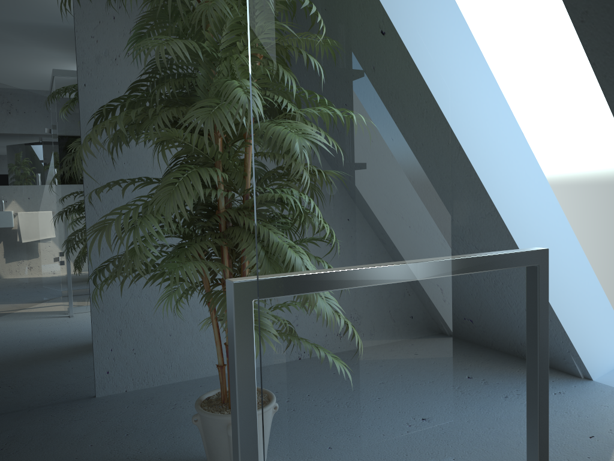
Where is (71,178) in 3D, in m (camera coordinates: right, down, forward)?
(-1.14, -0.25, 2.58)

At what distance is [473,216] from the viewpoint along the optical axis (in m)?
0.78

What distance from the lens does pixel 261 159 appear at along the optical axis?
0.62m

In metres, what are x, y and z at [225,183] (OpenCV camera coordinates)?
(-0.28, -0.16, 1.81)

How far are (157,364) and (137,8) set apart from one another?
1.82 m

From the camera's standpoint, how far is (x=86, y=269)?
2629 mm

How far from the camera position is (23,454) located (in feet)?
6.83

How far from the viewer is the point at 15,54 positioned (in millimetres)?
2447

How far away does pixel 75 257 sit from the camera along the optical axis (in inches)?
102

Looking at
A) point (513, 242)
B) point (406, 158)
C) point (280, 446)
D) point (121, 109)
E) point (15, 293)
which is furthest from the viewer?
point (15, 293)

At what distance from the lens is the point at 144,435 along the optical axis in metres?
2.22

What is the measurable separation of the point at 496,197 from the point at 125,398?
7.72 ft

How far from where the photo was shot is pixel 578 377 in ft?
2.98

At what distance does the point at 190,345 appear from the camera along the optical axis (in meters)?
2.87

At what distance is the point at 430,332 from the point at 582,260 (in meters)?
0.34

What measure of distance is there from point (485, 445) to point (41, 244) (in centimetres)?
232

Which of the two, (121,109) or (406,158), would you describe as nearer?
(406,158)

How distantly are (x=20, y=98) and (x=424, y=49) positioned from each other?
7.60ft

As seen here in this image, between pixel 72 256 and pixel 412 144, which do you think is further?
pixel 72 256

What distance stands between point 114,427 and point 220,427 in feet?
2.56

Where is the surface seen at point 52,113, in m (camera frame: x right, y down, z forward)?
(-1.21, -0.56, 2.53)

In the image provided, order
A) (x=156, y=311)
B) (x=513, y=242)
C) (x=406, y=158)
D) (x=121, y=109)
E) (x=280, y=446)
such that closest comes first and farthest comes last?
1. (x=280, y=446)
2. (x=406, y=158)
3. (x=513, y=242)
4. (x=121, y=109)
5. (x=156, y=311)

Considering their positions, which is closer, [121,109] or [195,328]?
[121,109]
